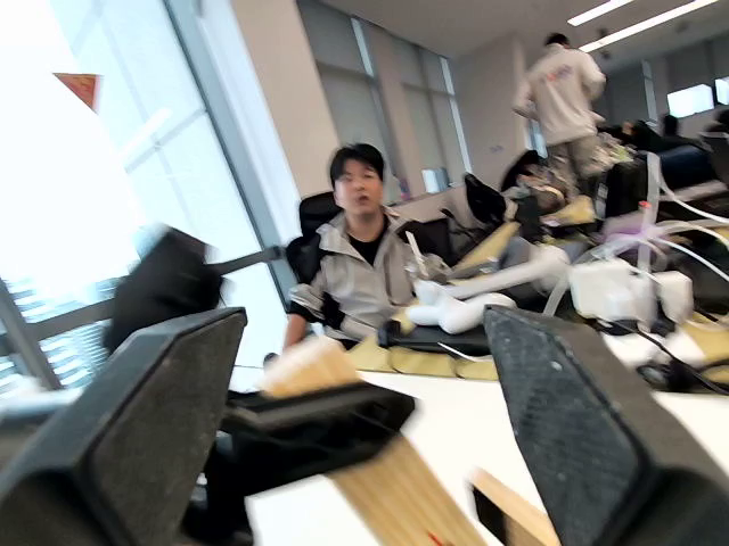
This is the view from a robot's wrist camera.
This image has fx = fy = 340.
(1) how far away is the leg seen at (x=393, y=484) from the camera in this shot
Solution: approx. 133 mm
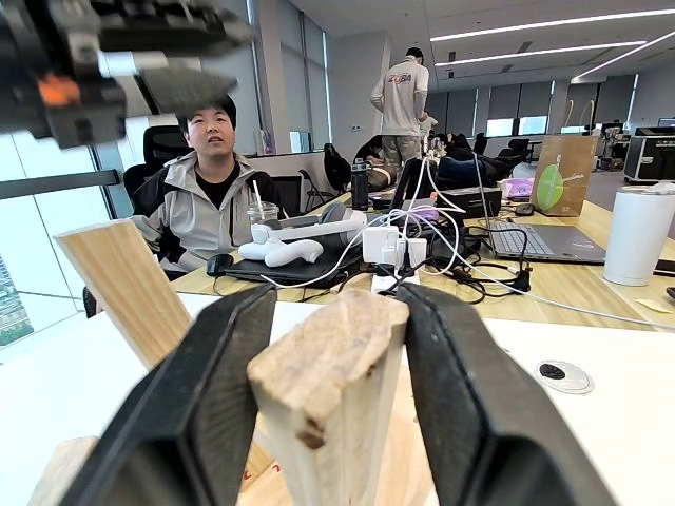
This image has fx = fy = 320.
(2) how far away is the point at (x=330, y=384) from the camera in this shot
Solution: approx. 68 mm
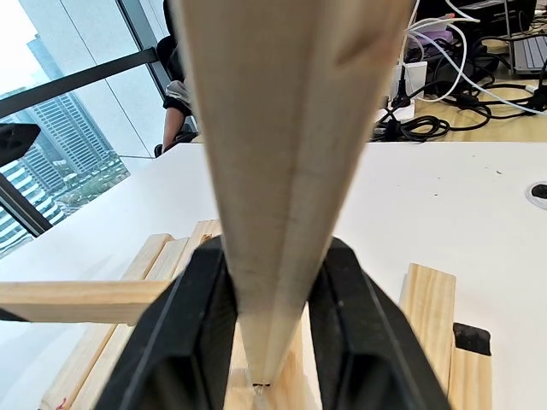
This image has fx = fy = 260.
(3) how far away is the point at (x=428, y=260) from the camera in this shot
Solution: approx. 238 mm
